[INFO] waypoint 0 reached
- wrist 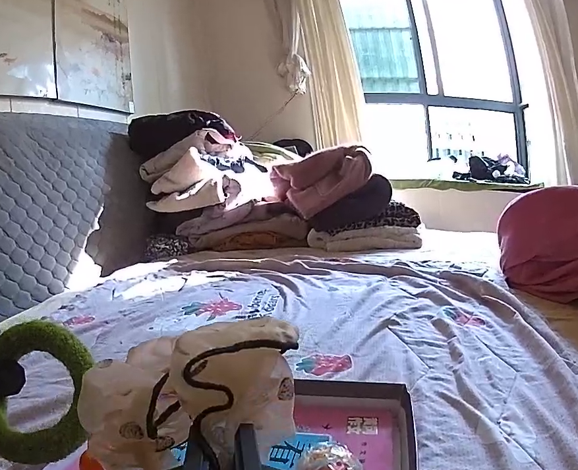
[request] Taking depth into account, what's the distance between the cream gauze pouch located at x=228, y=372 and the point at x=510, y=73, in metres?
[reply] 4.00 meters
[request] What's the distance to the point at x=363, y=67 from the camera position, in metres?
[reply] 3.44 meters
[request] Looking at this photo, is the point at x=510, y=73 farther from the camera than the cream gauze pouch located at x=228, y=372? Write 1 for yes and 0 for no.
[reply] 1
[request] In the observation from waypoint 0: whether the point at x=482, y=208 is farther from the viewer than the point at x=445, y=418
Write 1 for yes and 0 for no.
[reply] 1
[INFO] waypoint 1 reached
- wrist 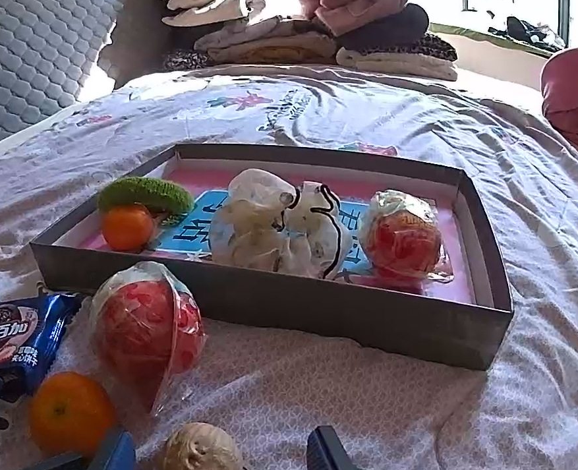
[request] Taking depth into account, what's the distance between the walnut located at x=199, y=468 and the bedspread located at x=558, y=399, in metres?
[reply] 0.19 meters
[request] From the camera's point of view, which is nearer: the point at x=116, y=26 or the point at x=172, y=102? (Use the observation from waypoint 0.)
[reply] The point at x=116, y=26
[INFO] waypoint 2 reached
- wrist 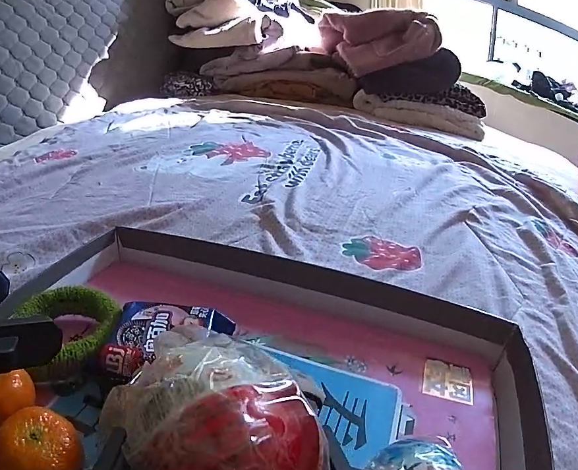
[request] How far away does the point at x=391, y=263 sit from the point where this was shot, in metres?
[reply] 0.35 meters
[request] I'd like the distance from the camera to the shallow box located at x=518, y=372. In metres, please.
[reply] 0.20 meters
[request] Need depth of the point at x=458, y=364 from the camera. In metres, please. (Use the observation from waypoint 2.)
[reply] 0.23 meters
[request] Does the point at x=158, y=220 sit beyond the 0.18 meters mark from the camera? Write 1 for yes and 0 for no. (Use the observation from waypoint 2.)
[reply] 1
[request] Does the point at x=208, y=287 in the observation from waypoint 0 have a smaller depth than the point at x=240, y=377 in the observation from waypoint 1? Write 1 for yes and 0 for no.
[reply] 0
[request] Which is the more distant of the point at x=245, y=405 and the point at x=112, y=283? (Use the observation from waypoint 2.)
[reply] The point at x=112, y=283
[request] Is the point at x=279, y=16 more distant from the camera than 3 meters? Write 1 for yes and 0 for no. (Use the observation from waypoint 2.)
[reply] 0
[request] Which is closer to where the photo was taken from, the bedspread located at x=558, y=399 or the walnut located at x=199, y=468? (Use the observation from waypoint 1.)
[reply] The walnut
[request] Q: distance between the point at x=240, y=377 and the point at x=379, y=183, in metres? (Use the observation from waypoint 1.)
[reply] 0.27 meters
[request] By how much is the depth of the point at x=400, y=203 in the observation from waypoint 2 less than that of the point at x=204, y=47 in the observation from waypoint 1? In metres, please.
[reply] 0.87 meters
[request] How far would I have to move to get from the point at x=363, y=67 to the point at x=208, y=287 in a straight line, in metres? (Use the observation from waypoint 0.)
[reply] 3.19 meters
